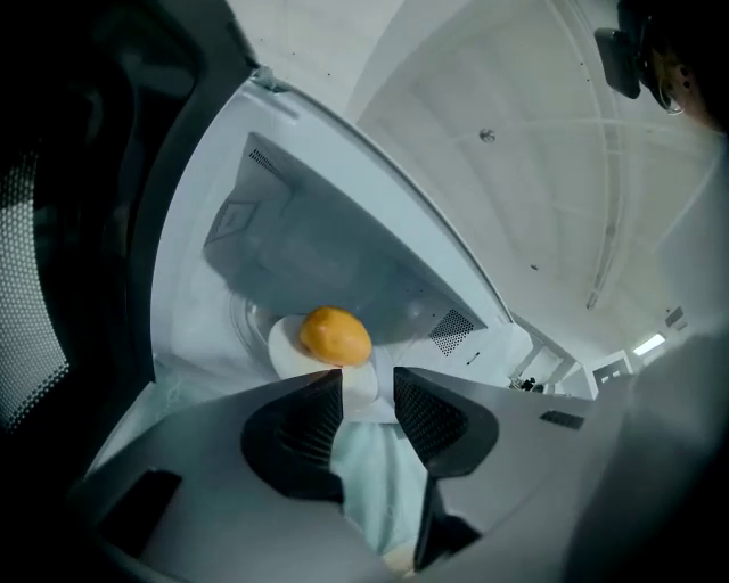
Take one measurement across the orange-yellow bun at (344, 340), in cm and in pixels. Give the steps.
Physical size ~ 8.6 cm
Edges: (301, 324), (371, 350)
Size in the image = sqrt((371 - 301)**2 + (350 - 324)**2) = 75 px
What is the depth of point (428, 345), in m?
0.240
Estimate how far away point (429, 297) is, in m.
0.284
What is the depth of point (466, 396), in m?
0.049
